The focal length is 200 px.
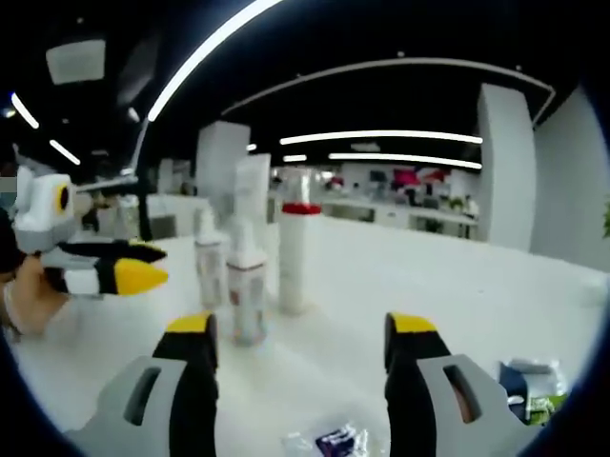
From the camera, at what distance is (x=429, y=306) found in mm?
253

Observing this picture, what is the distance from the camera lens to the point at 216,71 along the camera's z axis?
2.253 m

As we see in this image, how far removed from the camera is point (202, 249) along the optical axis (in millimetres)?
204

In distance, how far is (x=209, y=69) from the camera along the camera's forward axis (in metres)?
2.165

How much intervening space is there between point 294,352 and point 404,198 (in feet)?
13.675

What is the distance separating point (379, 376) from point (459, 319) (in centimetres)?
17.2

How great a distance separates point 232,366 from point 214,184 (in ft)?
13.512

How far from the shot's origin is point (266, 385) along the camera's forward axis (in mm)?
130

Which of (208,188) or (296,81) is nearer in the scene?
(296,81)

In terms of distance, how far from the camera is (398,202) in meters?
3.833

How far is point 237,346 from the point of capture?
174mm

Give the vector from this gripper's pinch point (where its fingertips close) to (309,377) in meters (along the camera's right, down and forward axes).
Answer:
(-0.006, 0.077, 0.015)

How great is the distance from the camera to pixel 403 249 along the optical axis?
0.560 m

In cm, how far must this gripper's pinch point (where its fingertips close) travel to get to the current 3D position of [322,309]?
14.2

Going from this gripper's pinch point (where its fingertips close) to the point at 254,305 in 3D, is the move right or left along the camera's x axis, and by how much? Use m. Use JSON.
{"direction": "left", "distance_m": 0.053}

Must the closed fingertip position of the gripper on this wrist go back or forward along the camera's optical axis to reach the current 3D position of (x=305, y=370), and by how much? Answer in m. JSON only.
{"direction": "forward", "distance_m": 0.023}

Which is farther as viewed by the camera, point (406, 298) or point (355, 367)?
point (406, 298)

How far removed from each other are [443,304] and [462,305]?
0.040 m

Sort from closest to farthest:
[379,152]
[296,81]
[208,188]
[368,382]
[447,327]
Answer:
[368,382] → [447,327] → [296,81] → [208,188] → [379,152]

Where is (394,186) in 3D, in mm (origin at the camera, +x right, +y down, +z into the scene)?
(2183, -1000, 4429)

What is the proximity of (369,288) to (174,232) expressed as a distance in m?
1.875

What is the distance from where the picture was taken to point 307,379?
140 mm

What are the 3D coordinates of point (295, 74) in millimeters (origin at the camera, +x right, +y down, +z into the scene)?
(-102, -2269, 2367)

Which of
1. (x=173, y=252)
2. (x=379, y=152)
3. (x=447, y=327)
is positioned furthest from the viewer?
(x=379, y=152)

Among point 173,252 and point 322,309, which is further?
point 173,252

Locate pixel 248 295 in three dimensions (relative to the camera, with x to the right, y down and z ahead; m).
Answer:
(-0.045, 0.056, 0.155)

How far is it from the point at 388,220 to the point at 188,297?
218.9cm
